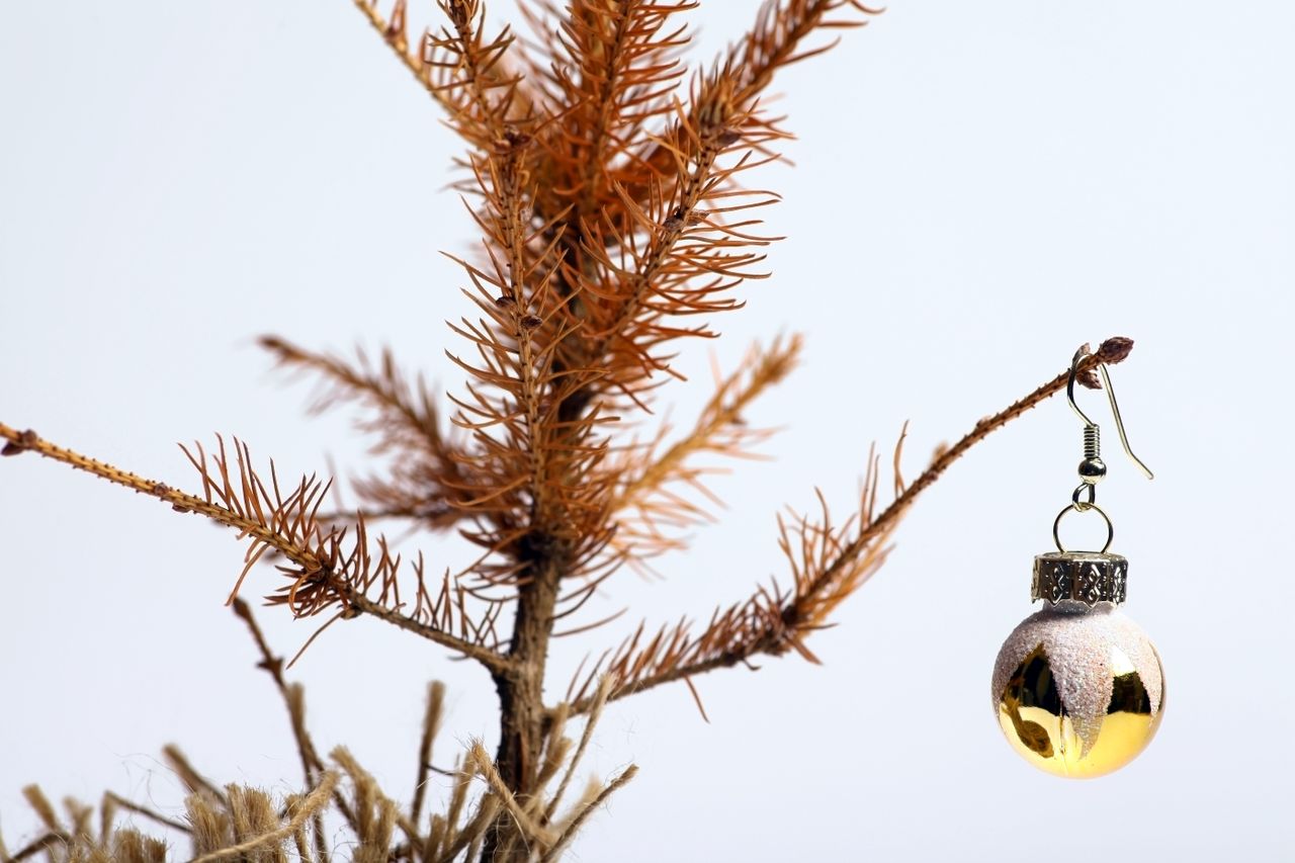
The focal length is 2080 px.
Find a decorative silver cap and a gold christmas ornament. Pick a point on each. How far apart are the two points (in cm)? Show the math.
Decorative silver cap: at (1081, 578), depth ≈ 24.6 cm
Gold christmas ornament: at (1081, 645), depth ≈ 24.2 cm
Difference across the image ≈ 0.8 cm
Depth difference = 24.6 − 24.2 = 0.4 cm
Distance = √(difference across the image² + depth difference²) = √(0.8² + 0.4²) = 0.9 cm
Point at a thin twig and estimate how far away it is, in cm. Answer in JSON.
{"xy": [884, 517], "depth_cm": 25.7}
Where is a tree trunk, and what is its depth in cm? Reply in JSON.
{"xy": [522, 705], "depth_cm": 25.9}
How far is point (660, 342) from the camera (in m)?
0.26
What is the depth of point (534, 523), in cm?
26.1
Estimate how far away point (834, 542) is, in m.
0.26
